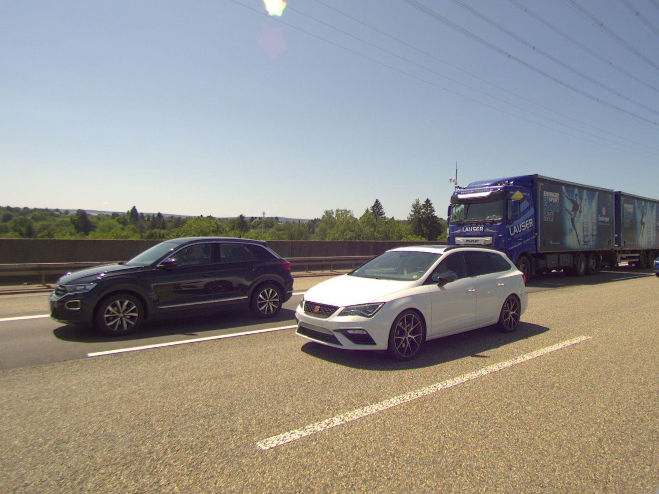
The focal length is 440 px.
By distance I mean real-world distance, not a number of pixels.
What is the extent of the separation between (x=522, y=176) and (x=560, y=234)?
123 inches

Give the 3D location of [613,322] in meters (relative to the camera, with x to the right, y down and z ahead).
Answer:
(5.27, 1.34, 7.90)

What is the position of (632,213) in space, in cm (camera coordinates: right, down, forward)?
(1562, -166, 2191)

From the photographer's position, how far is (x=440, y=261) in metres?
6.23

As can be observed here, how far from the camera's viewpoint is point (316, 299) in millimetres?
5818

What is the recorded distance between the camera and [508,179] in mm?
15504

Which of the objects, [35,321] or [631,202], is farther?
[631,202]

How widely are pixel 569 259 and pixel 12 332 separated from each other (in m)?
18.3

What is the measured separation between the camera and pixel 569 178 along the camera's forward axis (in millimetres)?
17394

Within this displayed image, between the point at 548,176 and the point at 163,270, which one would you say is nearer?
the point at 163,270

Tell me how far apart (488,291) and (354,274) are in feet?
6.87

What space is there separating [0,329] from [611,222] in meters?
22.9

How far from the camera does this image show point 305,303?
6.03m

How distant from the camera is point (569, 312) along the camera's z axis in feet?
29.3

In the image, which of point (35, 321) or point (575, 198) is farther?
point (575, 198)

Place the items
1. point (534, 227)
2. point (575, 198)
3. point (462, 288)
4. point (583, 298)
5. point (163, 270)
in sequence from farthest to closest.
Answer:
point (575, 198) → point (534, 227) → point (583, 298) → point (163, 270) → point (462, 288)

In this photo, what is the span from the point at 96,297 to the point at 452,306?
208 inches

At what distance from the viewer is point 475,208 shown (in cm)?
1715

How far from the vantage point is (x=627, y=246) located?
21.5 meters

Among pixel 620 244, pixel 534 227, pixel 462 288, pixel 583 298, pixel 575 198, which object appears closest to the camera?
pixel 462 288

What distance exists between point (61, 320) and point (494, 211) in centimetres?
1519

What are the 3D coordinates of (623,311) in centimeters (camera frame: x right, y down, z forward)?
(632, 133, 915)

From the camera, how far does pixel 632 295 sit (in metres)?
11.7
